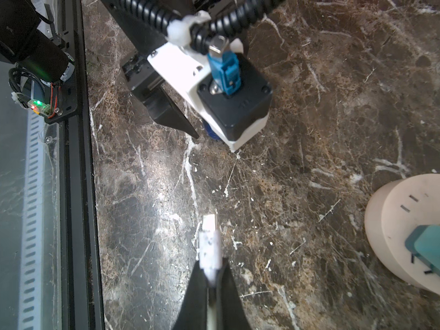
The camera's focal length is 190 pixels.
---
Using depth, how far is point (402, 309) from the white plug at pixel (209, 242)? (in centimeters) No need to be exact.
23

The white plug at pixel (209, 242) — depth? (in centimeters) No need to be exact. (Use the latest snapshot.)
8

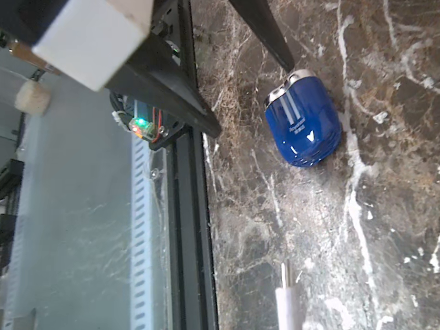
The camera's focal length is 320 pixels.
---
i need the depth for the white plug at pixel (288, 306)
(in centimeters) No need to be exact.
9

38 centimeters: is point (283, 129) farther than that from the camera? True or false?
False.

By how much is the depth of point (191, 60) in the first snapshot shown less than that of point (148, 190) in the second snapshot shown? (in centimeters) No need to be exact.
31

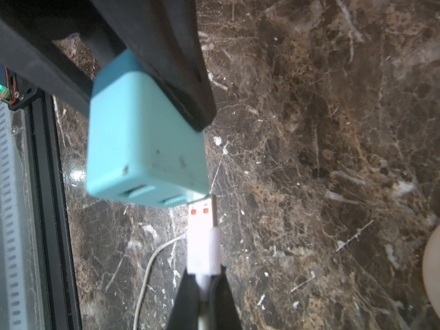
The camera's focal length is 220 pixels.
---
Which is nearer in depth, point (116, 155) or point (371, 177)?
point (116, 155)

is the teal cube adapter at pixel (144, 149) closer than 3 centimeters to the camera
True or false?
False.

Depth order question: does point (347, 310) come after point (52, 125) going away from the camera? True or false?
False.

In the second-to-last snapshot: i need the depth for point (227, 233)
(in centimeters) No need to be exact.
31

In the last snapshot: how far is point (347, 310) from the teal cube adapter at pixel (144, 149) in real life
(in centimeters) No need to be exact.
20

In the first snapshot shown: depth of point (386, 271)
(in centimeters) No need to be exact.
20

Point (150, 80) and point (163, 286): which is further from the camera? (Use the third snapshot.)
point (163, 286)

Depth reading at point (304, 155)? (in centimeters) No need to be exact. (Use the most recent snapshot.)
19

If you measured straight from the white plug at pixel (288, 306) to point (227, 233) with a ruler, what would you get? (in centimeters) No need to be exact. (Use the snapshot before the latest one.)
23

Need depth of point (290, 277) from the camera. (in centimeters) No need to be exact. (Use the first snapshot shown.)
21

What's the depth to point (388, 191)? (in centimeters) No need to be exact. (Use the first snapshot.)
19

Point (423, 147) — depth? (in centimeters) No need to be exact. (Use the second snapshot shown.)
20

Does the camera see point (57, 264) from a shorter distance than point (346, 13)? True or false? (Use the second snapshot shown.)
False.

